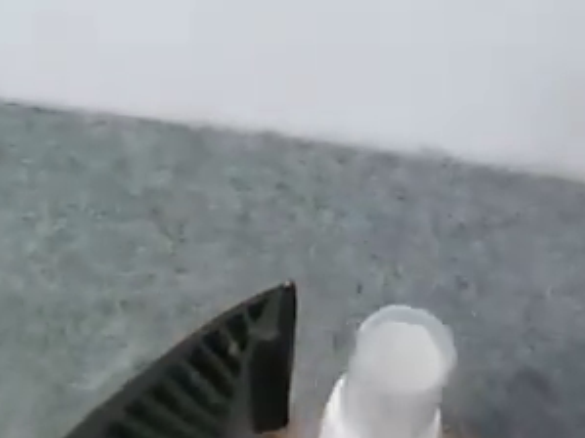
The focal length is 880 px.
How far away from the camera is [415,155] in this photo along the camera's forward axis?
18.48 inches

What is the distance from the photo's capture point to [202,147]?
1.480 ft

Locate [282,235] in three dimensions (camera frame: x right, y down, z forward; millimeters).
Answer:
(-4, 8, 419)

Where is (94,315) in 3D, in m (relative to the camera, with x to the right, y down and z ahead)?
(-0.082, 0.040, 0.392)

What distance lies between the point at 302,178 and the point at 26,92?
156 millimetres

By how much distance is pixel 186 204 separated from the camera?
0.430 metres

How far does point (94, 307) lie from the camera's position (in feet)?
1.292

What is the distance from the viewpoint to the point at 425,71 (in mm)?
436

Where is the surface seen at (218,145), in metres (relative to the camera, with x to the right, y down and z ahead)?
(-0.037, -0.037, 0.452)

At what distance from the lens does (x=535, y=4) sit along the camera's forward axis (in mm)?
389

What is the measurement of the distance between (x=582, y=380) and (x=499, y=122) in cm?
14.3

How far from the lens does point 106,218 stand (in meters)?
0.425

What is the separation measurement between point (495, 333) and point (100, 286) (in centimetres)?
17.4

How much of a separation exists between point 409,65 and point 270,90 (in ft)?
0.244

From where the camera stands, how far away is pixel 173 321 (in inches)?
15.33

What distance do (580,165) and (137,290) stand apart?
232 millimetres

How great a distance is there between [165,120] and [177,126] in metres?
0.011

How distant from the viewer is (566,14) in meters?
0.390
